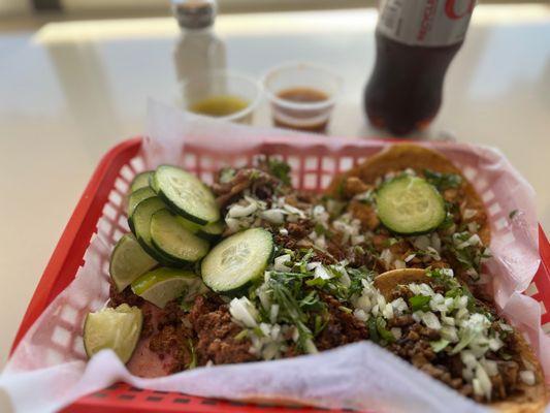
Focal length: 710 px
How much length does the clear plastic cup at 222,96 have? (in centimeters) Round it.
close to 6 centimeters
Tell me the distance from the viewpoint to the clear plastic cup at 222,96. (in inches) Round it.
23 inches or so.
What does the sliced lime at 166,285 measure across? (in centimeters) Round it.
I'd say 2 centimeters.
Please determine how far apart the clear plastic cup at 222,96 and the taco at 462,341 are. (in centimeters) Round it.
Roughly 30 centimeters.
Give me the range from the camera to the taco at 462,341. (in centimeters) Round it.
About 36 centimeters from the camera.
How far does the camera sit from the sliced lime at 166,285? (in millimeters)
That's 404 millimeters.
